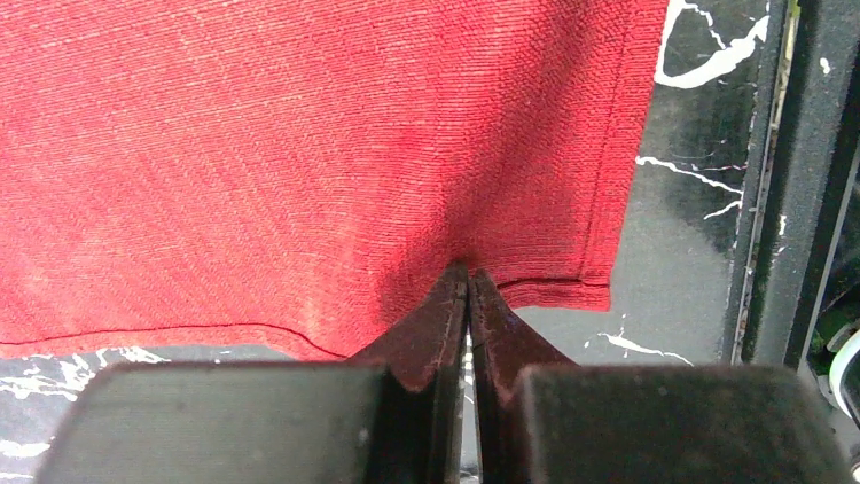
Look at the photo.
In the direction the gripper is pointing, how far off is the red cloth @ (313, 114)?
0.8 inches
What side-to-side motion aligns the claw with the red cloth @ (313, 114)?
left 1.6 inches
